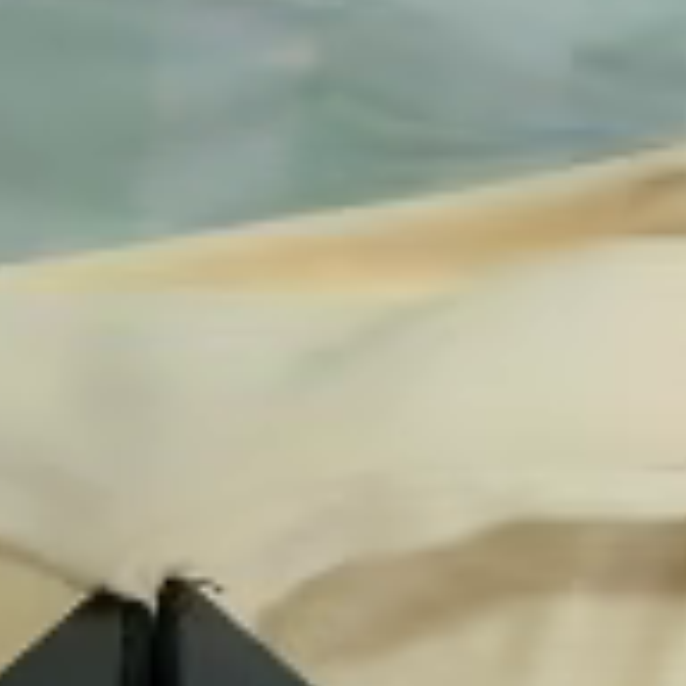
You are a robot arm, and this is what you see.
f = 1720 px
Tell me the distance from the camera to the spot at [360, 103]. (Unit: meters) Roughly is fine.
0.40
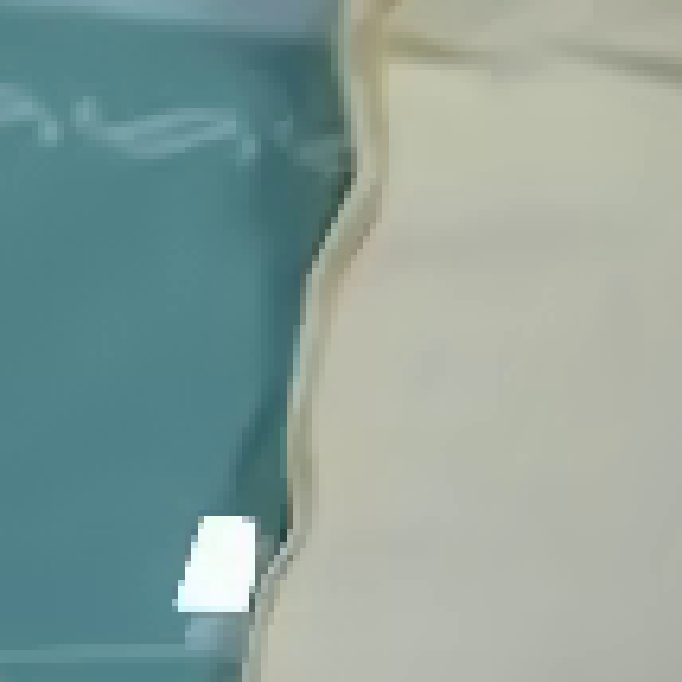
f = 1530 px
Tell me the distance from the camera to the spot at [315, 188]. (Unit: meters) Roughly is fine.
0.27
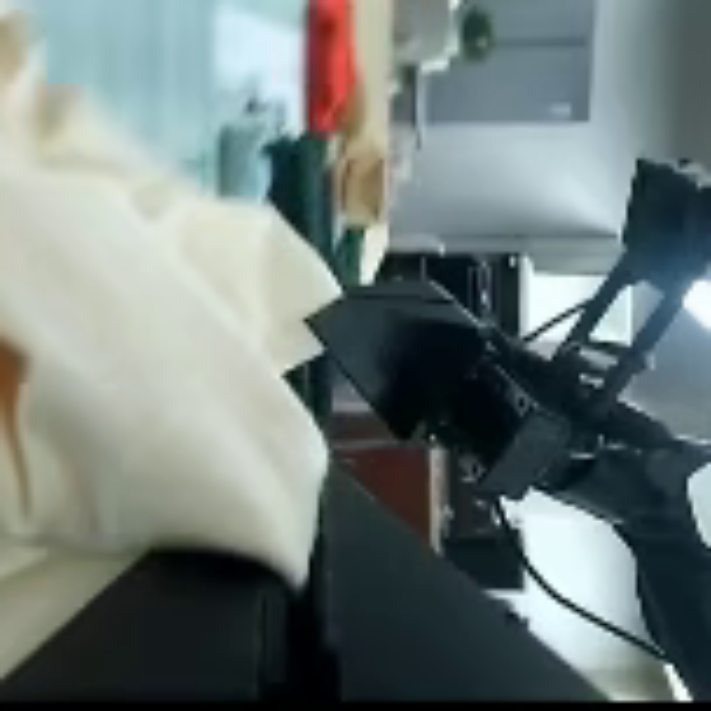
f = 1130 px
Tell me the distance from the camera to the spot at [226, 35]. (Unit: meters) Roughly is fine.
0.87
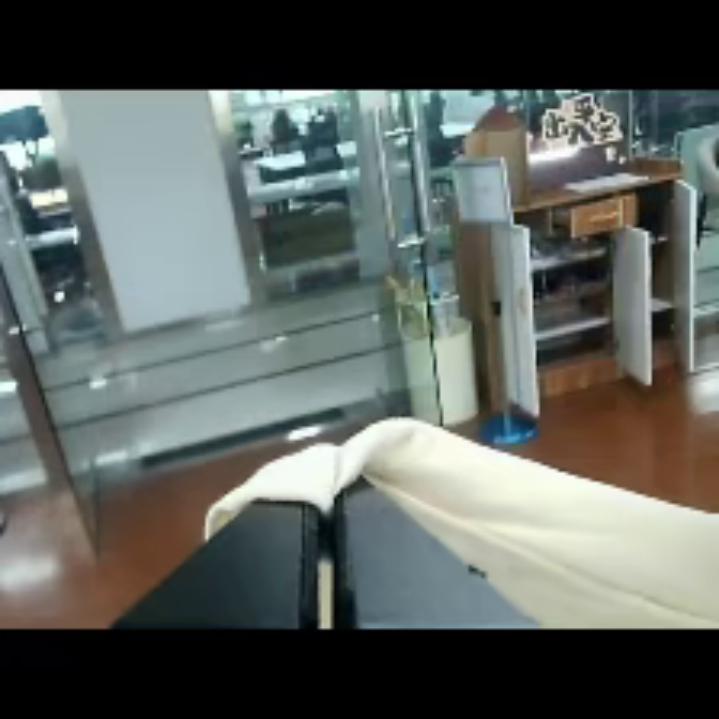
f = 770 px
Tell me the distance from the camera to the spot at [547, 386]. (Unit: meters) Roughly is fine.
3.38
